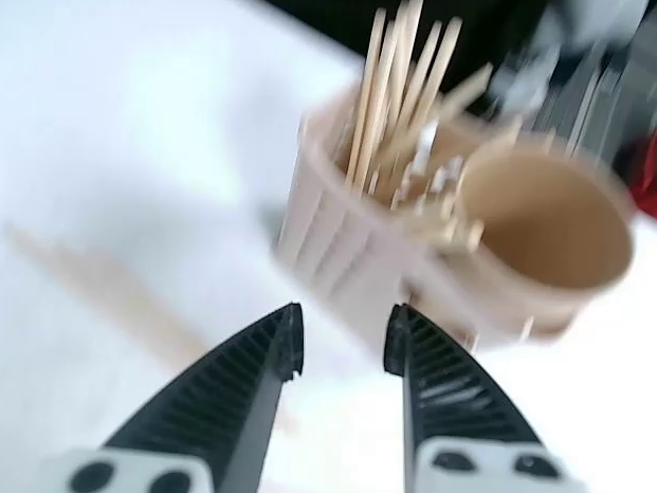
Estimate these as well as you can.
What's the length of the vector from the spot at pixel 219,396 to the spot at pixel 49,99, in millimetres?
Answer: 351
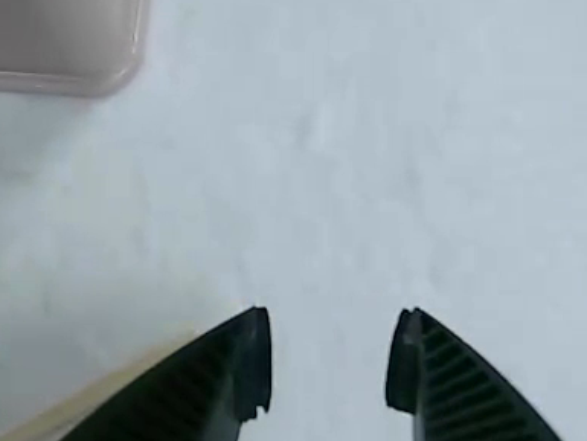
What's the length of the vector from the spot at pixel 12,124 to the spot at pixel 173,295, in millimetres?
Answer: 81
